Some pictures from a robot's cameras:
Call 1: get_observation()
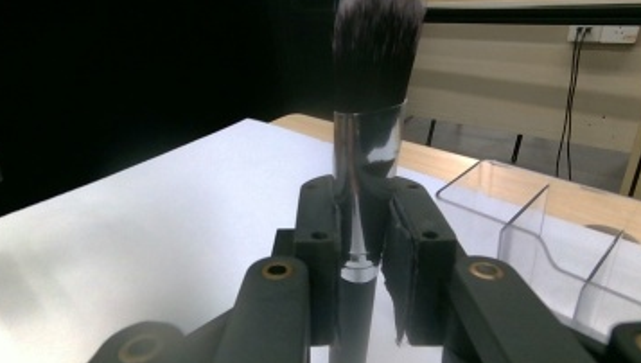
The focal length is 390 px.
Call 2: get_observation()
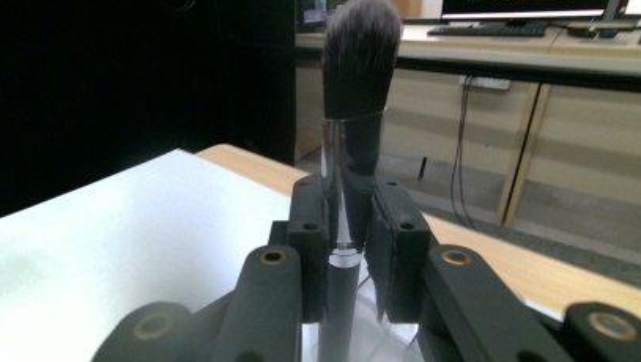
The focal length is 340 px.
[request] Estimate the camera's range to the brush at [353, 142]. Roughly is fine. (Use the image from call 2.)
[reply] 8 cm.
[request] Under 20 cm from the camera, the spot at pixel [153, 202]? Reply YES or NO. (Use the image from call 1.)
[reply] NO.
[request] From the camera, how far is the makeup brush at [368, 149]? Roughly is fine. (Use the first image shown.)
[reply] 8 cm.
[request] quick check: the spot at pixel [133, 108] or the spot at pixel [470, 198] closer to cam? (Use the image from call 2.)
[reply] The spot at pixel [133, 108].
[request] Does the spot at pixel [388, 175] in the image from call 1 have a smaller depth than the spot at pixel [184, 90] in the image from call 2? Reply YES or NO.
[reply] YES.
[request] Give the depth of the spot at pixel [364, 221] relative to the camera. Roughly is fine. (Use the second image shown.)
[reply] 9 cm.
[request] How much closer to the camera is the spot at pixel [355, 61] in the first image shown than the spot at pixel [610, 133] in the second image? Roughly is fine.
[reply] 105 cm.
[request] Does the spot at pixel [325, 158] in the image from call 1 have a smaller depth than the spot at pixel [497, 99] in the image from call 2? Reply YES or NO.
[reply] YES.
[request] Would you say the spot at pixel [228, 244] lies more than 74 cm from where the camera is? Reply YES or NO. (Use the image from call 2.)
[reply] NO.
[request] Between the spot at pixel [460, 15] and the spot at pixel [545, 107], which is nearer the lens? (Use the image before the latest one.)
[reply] The spot at pixel [460, 15].
